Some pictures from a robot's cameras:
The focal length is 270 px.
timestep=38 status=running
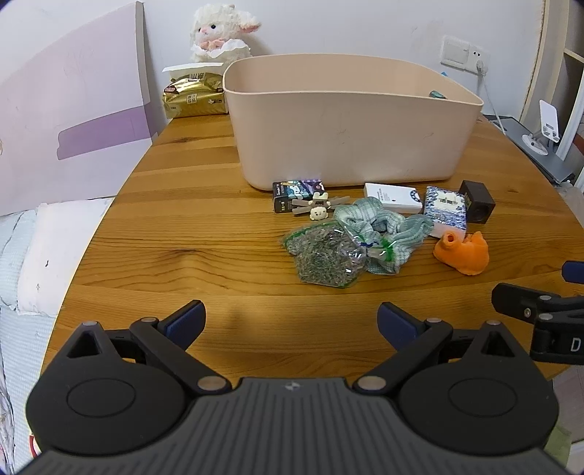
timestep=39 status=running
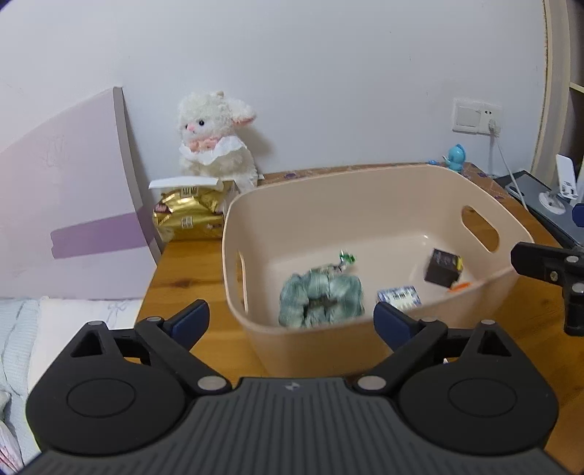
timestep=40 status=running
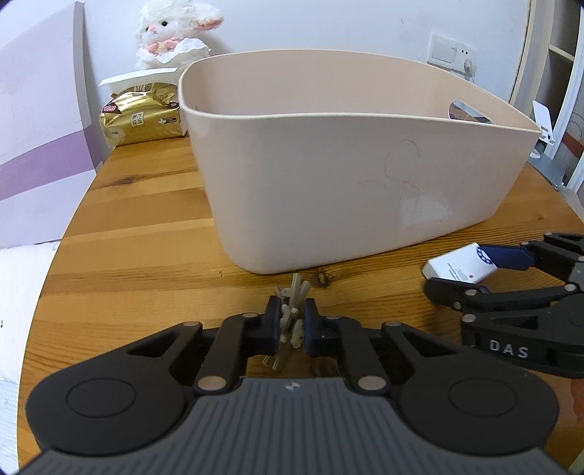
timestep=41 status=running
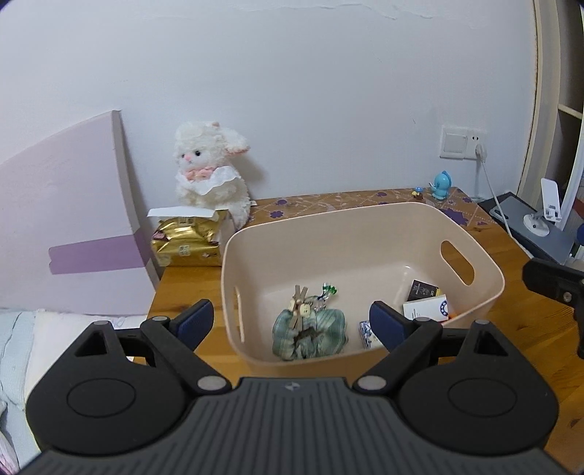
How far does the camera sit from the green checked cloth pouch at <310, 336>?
11.3 inches.
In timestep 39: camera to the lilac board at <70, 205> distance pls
20.0 inches.
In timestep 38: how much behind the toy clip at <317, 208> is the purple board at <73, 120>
10.4 inches.
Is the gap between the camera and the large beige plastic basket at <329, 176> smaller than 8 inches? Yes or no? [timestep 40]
Yes.
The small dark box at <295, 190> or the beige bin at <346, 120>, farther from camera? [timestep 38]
The small dark box.
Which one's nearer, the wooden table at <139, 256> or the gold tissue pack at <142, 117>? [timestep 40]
The wooden table.
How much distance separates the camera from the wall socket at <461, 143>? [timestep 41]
23.2 inches.
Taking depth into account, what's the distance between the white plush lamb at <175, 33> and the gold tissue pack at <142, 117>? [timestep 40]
6.5 inches.
